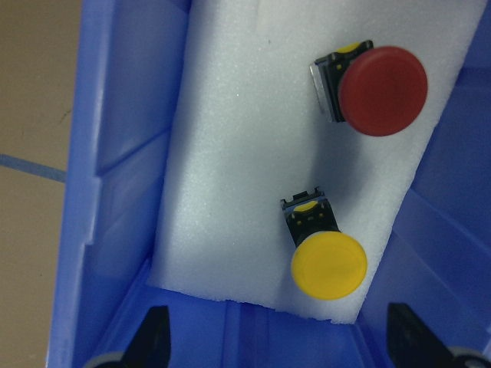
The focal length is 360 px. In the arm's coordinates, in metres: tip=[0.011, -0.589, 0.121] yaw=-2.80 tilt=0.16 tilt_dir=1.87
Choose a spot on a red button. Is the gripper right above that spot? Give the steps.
Red button: at (384, 84)
Going straight down, the gripper lands at: (266, 229)
Offset right in the image ≈ 0.047 m
Offset up in the image ≈ 0.098 m
Image right, in the arm's axes = (cos(yaw), sin(yaw)) = (cos(-2.80), sin(-2.80)) = (-0.942, -0.335)
Image up, in the arm's axes = (-sin(yaw), cos(yaw)) = (0.335, -0.942)
Move = offset right · image right + offset up · image up = 0.047 · (-0.942, -0.335) + 0.098 · (0.335, -0.942) = (-0.011, -0.108) m
New position = tip + move = (0.011, -0.589) + (-0.011, -0.108) = (0.000, -0.697) m
Distance to move = √((-0.011)² + (-0.108)²) = 0.109 m
Lined up (within 0.02 m)? 0.109 ≥ 0.02, so no
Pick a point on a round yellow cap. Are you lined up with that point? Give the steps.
Round yellow cap: at (330, 264)
Going straight down, the gripper lands at: (266, 229)
Offset right in the image ≈ 0.029 m
Offset up in the image ≈ 0.012 m (as if seen from straight overhead; perspective puts the point's pixel below the landing spot)
Image right, in the arm's axes = (cos(yaw), sin(yaw)) = (cos(-2.80), sin(-2.80)) = (-0.942, -0.335)
Image up, in the arm's axes = (-sin(yaw), cos(yaw)) = (0.335, -0.942)
Move = offset right · image right + offset up · image up = 0.029 · (-0.942, -0.335) + 0.012 · (0.335, -0.942) = (-0.023, -0.021) m
New position = tip + move = (0.011, -0.589) + (-0.023, -0.021) = (-0.012, -0.610) m
Distance to move = √((-0.023)² + (-0.021)²) = 0.031 m
Lined up (within 0.02 m)? 0.031 ≥ 0.02, so no
